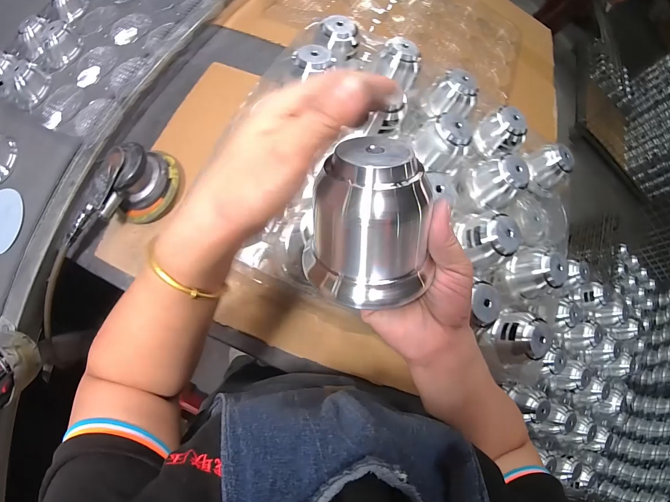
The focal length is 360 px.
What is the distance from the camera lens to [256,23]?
604 mm

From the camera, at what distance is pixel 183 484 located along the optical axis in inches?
5.91

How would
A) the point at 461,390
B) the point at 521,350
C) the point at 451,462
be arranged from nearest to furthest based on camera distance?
the point at 451,462 < the point at 461,390 < the point at 521,350

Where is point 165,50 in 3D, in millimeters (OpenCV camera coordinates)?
(-316, -384, 535)

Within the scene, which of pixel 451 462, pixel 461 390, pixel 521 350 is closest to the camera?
pixel 451 462

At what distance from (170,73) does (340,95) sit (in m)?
0.542

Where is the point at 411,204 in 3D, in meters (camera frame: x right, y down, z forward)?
(0.045, -0.028, 0.204)

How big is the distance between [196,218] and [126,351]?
0.387 feet

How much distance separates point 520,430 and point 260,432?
25.8 cm

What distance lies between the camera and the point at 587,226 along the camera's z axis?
1.491 metres

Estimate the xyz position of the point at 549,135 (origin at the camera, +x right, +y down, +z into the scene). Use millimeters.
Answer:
(540, -292, 735)

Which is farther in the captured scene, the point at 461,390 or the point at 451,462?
the point at 461,390

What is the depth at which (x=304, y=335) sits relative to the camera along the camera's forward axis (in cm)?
49.4

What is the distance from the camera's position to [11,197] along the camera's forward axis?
0.406 metres

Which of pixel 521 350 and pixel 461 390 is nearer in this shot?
pixel 461 390

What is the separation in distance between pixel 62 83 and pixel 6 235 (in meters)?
0.300

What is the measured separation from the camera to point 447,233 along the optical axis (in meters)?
0.209

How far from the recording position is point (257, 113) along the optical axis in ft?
0.559

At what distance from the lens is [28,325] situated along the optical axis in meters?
0.433

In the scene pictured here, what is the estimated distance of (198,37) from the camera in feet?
1.867

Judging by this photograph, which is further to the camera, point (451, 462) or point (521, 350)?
point (521, 350)

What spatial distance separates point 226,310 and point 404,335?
0.330 metres

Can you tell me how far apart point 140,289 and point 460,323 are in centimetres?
21.4
